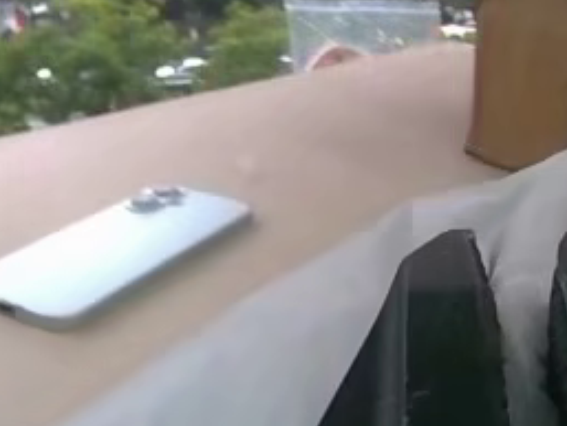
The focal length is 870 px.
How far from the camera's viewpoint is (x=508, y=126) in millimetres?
543

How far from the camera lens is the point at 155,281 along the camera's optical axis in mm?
422

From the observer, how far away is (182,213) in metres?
0.480

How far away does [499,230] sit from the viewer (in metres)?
0.099

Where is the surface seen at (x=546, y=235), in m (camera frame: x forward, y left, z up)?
(0.096, -0.030, -0.003)

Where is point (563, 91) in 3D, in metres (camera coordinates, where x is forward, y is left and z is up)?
(0.508, -0.168, 0.073)

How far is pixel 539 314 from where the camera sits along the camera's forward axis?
0.264 ft

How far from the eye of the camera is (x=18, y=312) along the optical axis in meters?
0.398

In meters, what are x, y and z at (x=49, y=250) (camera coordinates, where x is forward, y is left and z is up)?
(0.444, 0.111, -0.018)

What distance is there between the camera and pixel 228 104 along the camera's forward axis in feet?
2.306

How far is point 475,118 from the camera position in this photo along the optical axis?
562 mm

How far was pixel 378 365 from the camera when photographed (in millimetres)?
72
